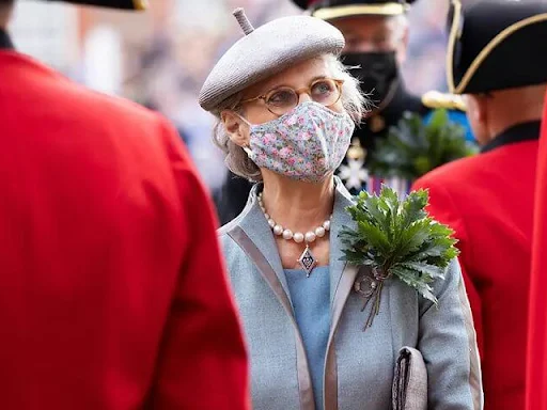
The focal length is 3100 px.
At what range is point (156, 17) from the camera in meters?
30.9

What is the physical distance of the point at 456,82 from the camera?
11535mm

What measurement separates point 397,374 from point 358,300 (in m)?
0.33

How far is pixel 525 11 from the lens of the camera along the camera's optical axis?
1139 centimetres

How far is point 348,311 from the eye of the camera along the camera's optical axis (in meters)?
8.53

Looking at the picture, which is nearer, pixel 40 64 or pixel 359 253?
pixel 40 64

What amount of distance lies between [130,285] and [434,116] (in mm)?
8055

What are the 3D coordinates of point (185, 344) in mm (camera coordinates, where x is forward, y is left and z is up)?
(6181, 176, -278)

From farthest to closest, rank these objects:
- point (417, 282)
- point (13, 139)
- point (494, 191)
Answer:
point (494, 191), point (417, 282), point (13, 139)

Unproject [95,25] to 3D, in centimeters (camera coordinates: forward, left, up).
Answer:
(3223, 185, 187)

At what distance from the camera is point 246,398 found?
6.39 meters

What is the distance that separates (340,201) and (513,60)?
2.23 metres

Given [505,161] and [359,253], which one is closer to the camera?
[359,253]

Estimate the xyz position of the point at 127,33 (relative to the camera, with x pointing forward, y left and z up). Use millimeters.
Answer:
(31071, 1461, 1718)

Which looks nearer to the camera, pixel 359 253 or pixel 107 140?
pixel 107 140

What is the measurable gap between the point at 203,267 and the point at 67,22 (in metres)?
26.7

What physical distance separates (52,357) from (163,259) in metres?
0.37

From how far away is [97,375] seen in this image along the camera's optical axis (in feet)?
19.3

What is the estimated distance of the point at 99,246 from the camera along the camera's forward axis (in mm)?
5826

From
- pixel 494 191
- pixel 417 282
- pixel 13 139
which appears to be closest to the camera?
pixel 13 139

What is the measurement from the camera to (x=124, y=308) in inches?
232

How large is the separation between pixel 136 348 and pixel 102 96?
49 centimetres

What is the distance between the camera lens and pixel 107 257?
5834 millimetres
